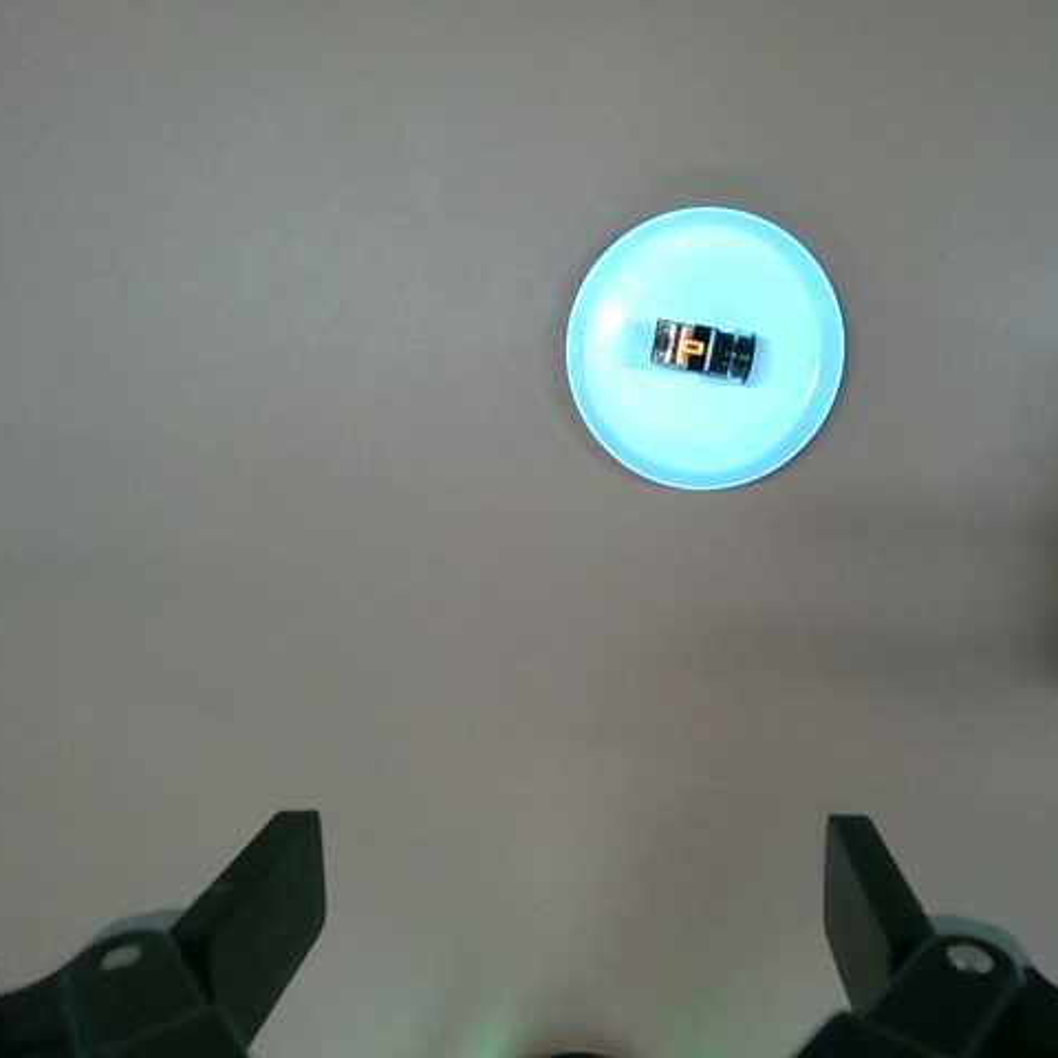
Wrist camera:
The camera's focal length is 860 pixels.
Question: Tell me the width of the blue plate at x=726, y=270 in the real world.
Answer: Maybe 18.5 centimetres.

